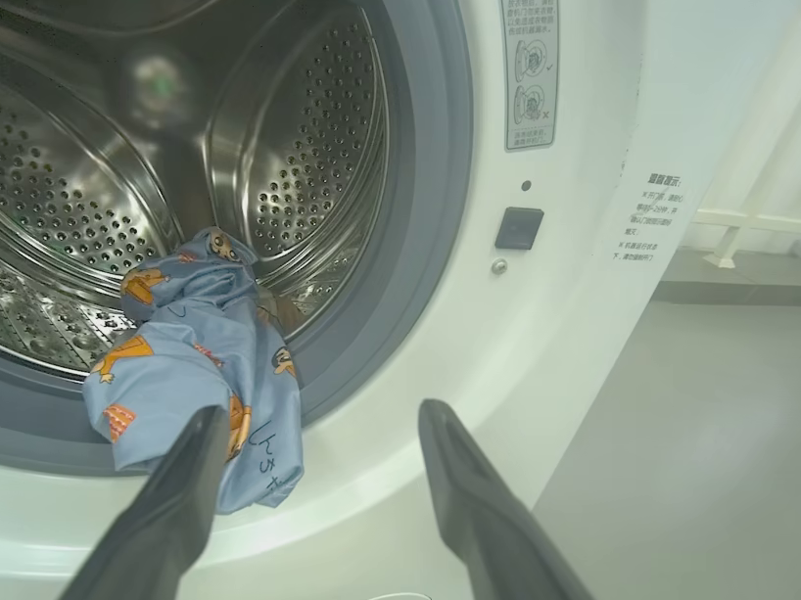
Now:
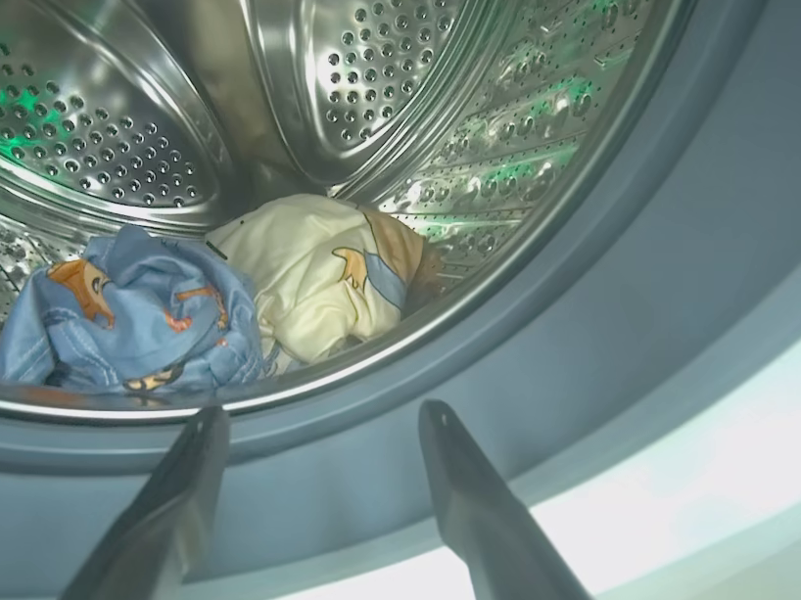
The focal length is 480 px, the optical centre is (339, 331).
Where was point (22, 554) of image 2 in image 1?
[15, 406]
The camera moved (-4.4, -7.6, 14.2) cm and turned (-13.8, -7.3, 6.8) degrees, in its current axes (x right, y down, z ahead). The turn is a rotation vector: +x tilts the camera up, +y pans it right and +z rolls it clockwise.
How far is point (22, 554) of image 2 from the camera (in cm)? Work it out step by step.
Match in image 1: (15, 406)
Lens distortion: too large to triangulate
Estimated depth ≈ 14.7 cm
